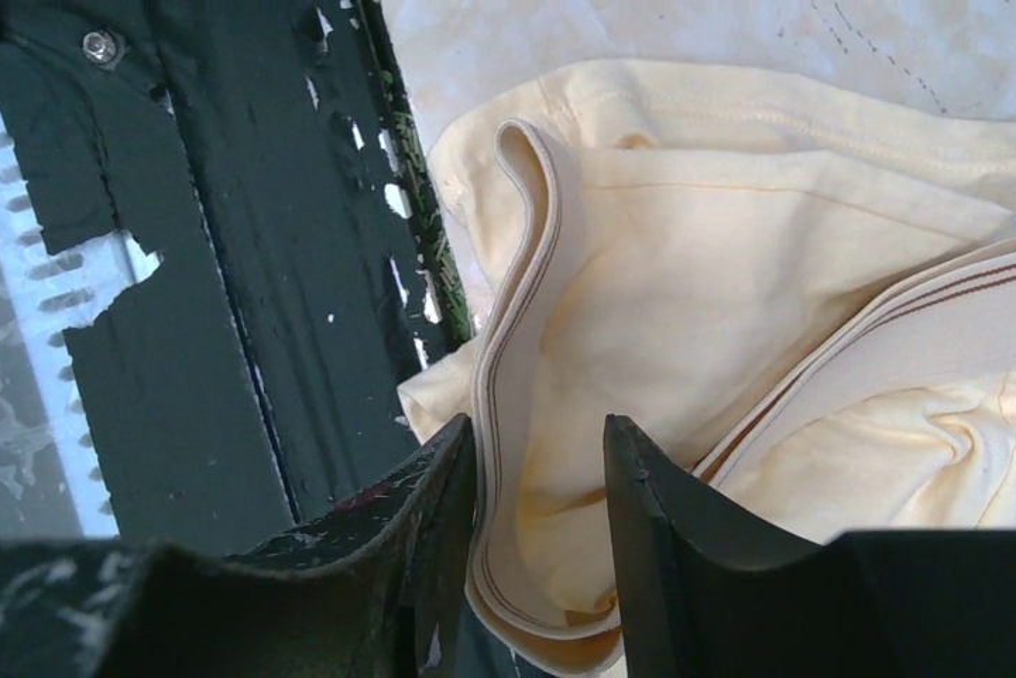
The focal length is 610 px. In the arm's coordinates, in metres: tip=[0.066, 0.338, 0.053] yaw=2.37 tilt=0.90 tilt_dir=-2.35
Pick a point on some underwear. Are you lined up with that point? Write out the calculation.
Underwear: pixel (751, 283)
Where the gripper would land if lowered straight down: (545, 421)
Gap right in the image ≈ 0.056 m
Gap up in the image ≈ 0.037 m
Image right, in the arm's axes = (cos(yaw), sin(yaw)) = (cos(2.37), sin(2.37)) = (-0.717, 0.697)
Image up, in the arm's axes = (-sin(yaw), cos(yaw)) = (-0.697, -0.717)
Move = gap right · image right + gap up · image up = 0.056 · (-0.717, 0.697) + 0.037 · (-0.697, -0.717) = (-0.066, 0.013) m
Target = tip + move = (0.066, 0.338) + (-0.066, 0.013) = (0.000, 0.351) m
Length of the move = √((-0.066)² + 0.013²) = 0.067 m
Lined up (within 0.02 m)? 0.067 ≥ 0.02, so no
